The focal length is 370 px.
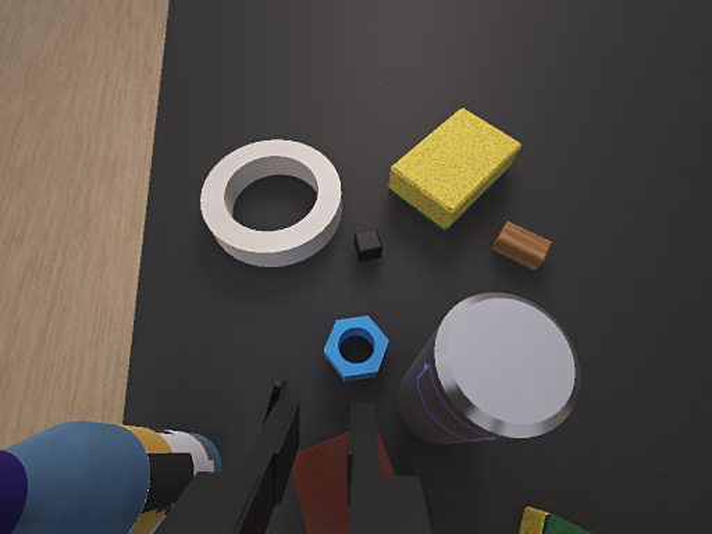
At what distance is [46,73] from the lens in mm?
1657

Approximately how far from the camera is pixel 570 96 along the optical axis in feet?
1.276

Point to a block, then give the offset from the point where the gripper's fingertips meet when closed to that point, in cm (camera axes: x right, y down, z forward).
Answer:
(328, 484), offset (-0.1, 4.7, 3.6)

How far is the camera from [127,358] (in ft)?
3.613

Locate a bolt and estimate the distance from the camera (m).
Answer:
(274, 395), 0.248 m

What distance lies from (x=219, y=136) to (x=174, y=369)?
221 millimetres

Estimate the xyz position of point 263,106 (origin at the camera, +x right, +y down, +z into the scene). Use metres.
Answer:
(-0.094, -0.163, 0.379)

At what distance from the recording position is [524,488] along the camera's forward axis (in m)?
0.231

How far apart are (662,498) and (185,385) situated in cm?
31.4

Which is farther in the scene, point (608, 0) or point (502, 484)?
point (608, 0)

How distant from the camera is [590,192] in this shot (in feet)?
1.094

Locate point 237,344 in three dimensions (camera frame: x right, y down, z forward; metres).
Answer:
(-0.086, 0.056, 0.270)

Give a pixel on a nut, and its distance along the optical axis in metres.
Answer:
[352, 330], 0.260 metres

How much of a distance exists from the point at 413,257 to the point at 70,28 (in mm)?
2368

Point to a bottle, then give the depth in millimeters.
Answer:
(98,479), 127 millimeters

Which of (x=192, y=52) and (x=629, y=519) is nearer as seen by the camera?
(x=629, y=519)

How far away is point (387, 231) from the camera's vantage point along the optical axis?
12.34 inches

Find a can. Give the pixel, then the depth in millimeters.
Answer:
(491, 374), 130 millimeters

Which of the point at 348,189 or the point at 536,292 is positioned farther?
the point at 348,189

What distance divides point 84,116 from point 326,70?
1.630 meters

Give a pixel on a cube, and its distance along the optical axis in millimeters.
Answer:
[367,245], 286 millimeters

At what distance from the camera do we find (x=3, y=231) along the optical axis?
1291 millimetres

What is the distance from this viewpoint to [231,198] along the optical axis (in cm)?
31.7
